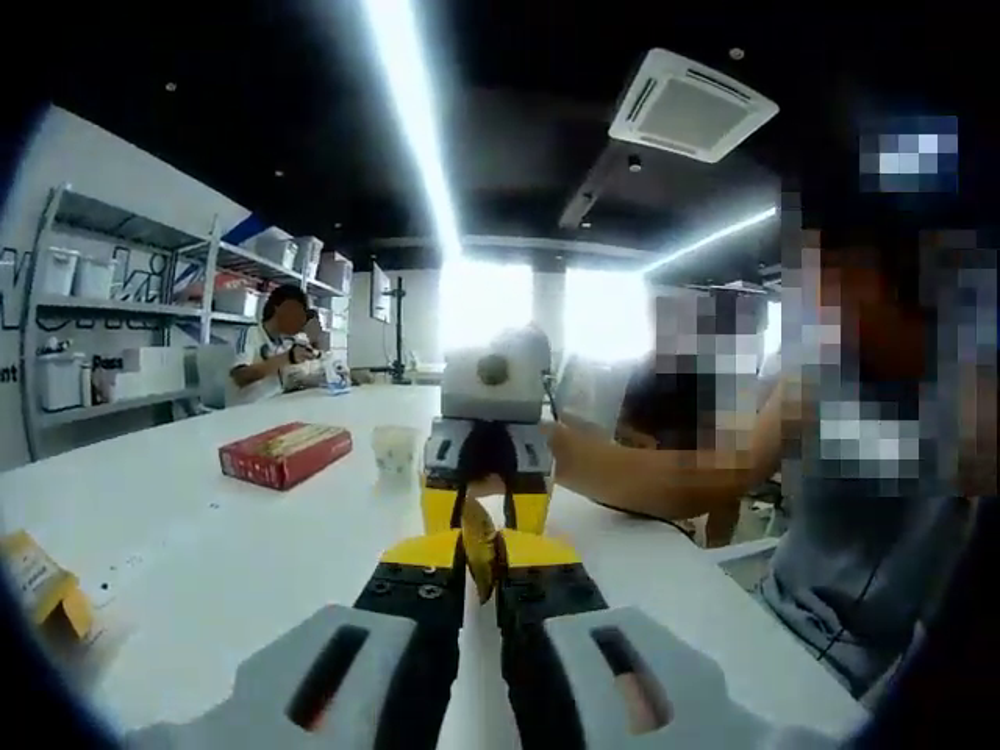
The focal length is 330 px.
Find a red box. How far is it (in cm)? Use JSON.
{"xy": [244, 460], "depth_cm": 39.9}
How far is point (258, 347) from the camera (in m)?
1.370
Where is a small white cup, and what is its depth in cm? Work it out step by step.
Location: (394, 444)
Endpoints: (396, 425), (396, 482)
Apparent size = 482 - 425 = 57 px
Real size ≈ 8.9 cm
Distance = focal length * real size / apparent size = 330 * 8.9 / 57 = 51.5 cm
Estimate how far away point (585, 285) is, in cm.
512.4
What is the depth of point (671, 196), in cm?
275.3
